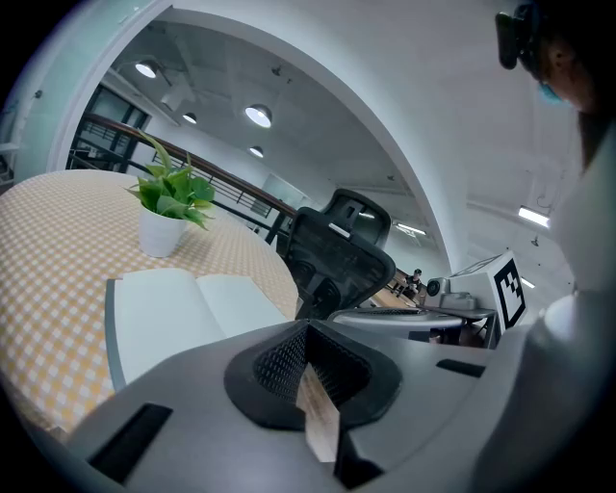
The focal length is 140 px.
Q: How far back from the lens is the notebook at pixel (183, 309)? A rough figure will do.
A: 17 centimetres.
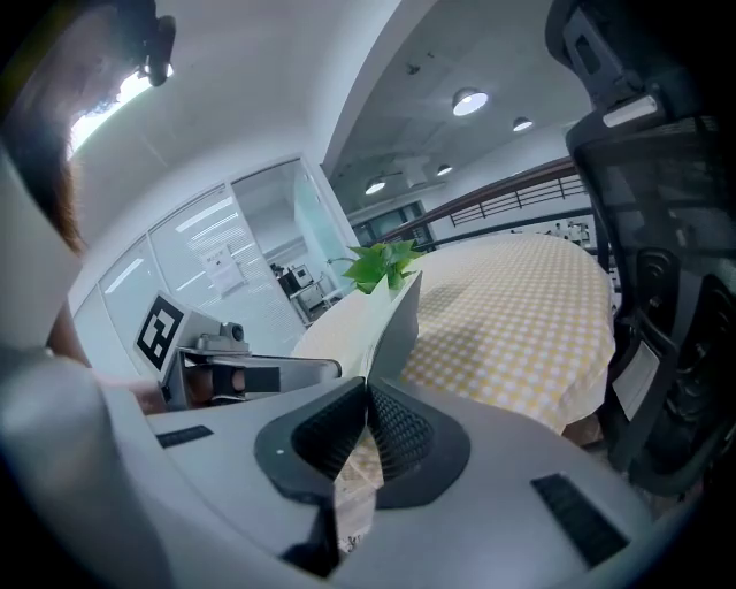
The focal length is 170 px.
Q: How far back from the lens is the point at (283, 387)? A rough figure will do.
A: 12 centimetres.
